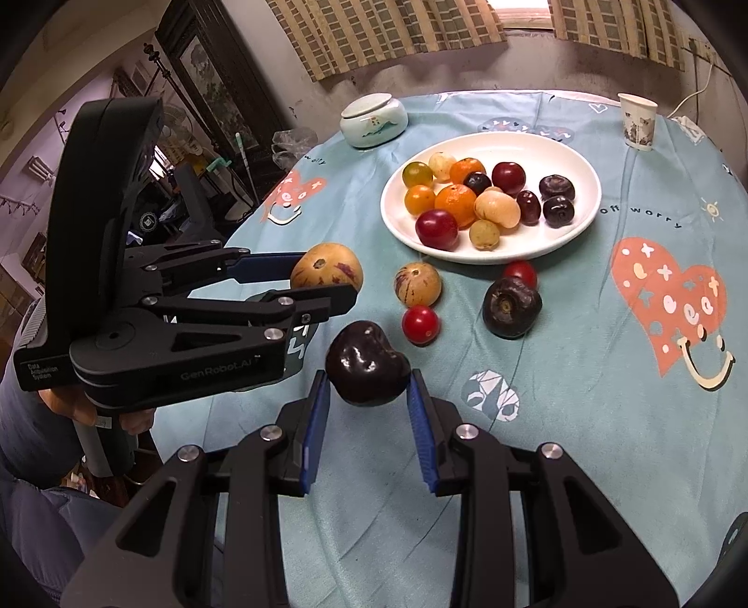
Pushing it away from the image centre, which direction does the teal cloth at (607, 374) go: left or right?
Answer: Right.
Which of the smaller streaked fruit at (418, 284) or the glossy dark purple fruit at (367, 369) would a ball rolled straight from the camera at constant speed hit first, if aimed at each in turn?
Answer: The glossy dark purple fruit.
